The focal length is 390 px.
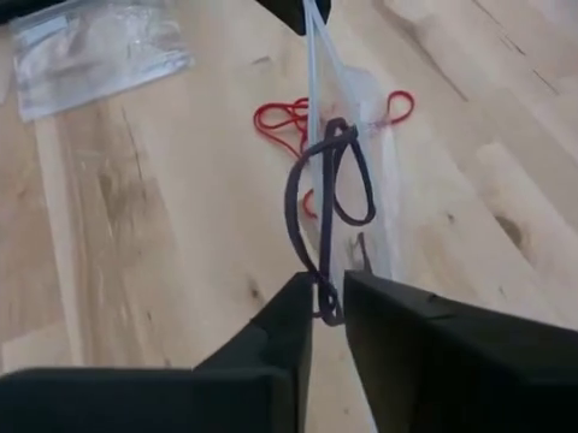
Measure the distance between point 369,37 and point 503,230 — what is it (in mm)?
220

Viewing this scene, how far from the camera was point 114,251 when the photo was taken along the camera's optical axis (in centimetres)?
28.7

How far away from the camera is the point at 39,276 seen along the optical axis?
281 millimetres

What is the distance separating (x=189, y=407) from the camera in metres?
0.035

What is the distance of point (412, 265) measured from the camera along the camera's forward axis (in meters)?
0.272

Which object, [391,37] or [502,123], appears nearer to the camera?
[502,123]

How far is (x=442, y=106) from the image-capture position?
0.334 metres

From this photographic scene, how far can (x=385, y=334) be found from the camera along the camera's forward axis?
3.05 inches

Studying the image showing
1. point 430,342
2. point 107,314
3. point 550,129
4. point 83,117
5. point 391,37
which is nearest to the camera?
point 430,342

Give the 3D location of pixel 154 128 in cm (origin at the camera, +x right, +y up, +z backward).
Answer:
(-11.6, 7.7, -33.8)

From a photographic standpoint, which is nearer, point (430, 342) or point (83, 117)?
point (430, 342)

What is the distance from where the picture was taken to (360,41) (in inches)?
14.71

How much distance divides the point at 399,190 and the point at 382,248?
0.051 meters

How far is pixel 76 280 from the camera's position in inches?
10.95

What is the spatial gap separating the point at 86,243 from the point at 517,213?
321 mm

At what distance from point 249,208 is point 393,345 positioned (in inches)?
9.09

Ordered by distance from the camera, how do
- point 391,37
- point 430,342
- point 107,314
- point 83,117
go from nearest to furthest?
point 430,342
point 107,314
point 83,117
point 391,37

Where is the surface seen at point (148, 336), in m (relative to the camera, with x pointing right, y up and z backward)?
(-0.093, -0.080, -0.258)

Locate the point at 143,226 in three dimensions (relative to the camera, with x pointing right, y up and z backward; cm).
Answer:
(-11.0, -0.8, -29.6)

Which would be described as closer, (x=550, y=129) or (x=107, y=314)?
(x=107, y=314)

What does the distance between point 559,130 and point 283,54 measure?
24.7 cm

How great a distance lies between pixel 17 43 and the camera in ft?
1.298
